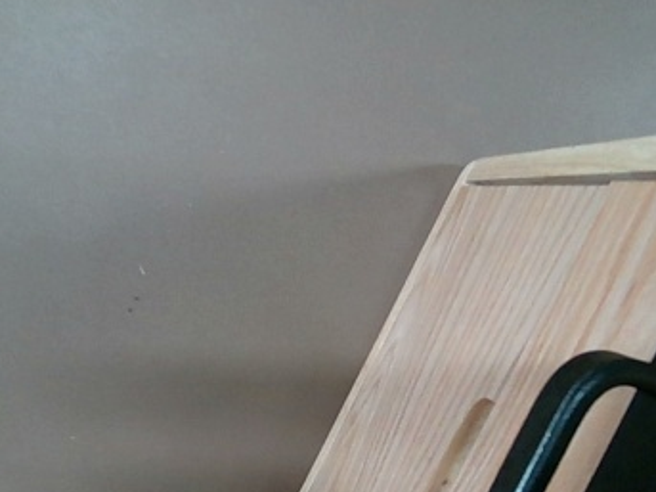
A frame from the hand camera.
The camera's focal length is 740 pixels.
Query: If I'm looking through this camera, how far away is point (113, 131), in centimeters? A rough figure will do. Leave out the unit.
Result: 40
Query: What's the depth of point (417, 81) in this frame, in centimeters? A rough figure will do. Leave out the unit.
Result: 43
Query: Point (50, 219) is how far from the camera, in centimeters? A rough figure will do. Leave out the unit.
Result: 39
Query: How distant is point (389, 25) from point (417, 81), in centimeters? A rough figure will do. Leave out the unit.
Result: 3
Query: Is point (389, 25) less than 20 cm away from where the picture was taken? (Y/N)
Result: N
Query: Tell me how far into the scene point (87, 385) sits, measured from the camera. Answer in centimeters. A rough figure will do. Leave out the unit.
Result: 40
